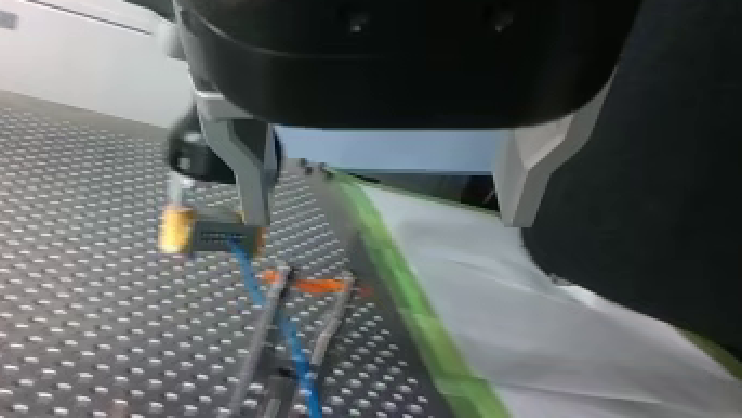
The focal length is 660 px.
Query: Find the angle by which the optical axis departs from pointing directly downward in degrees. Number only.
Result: 71
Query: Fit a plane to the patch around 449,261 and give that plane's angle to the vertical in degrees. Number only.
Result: 87
